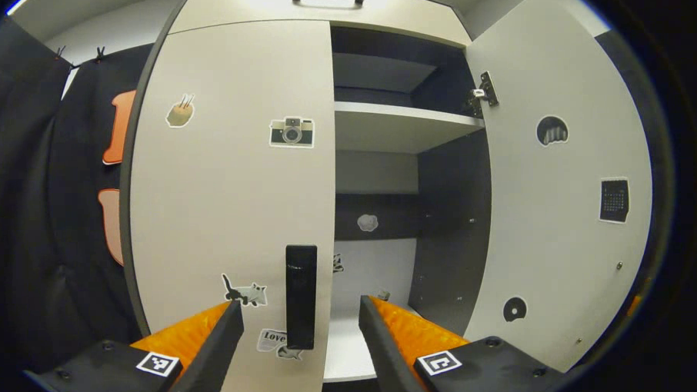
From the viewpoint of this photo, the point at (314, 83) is 271 millimeters away.
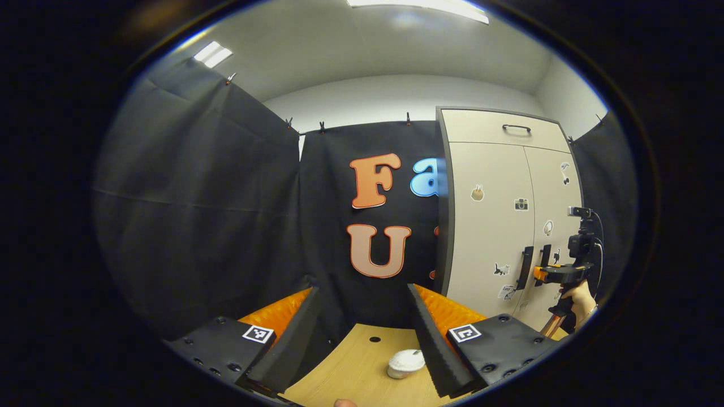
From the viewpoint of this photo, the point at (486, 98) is 1366 millimeters away.
